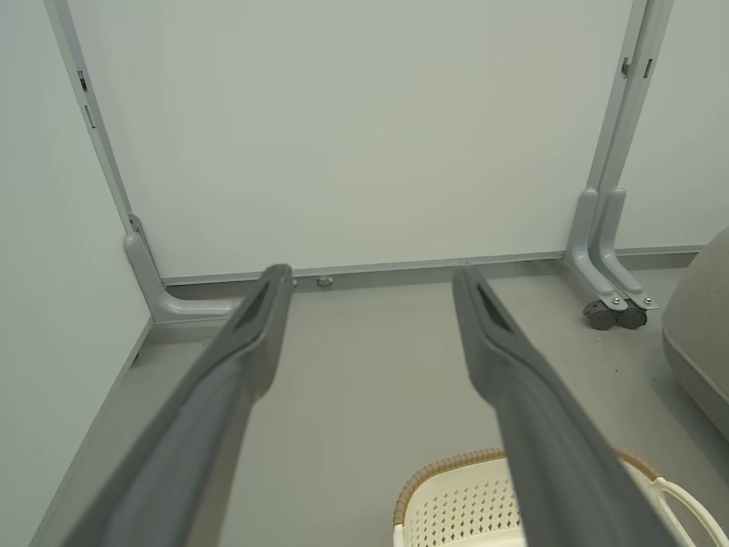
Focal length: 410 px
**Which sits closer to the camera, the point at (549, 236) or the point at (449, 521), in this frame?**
point at (449, 521)

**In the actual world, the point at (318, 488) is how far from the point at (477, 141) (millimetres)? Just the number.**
667

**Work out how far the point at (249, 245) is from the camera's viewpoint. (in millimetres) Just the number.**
854

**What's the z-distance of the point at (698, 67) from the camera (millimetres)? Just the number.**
741

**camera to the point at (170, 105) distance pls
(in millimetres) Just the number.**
681

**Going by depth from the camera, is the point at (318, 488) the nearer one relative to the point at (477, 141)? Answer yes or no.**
yes

